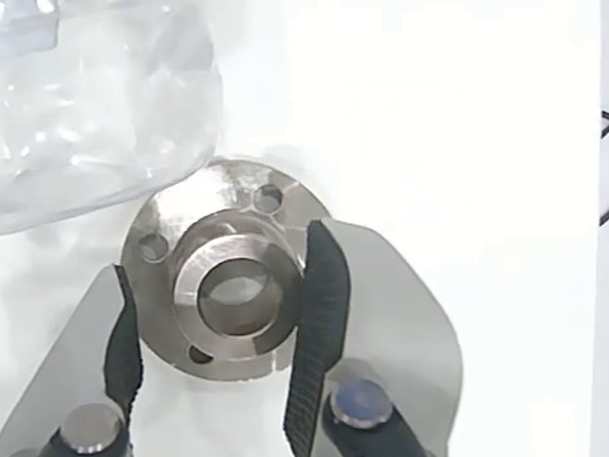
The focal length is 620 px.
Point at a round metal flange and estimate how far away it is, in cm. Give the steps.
Position in the image: (212, 258)
Endpoints: (190, 374), (242, 160)
Apparent span = √((242 − 190)² + (374 − 160)²) = 220 px
Physical span ≈ 4.4 cm
Depth = focal length × physical span ÷ apparent span = 620 × 4.4 ÷ 220 = 12.4 cm
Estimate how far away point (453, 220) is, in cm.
16.0
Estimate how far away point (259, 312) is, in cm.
12.2
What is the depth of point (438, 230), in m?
0.16
